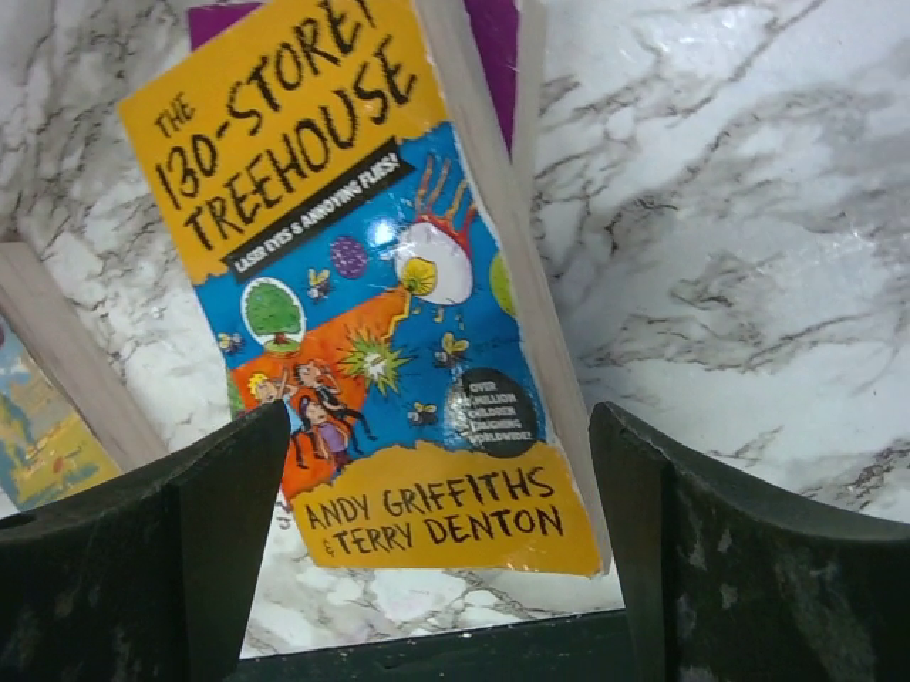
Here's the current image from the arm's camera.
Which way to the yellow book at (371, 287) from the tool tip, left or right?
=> left
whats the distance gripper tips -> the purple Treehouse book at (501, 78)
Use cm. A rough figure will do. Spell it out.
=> ten centimetres
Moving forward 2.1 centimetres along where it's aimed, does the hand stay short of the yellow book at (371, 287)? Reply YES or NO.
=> YES
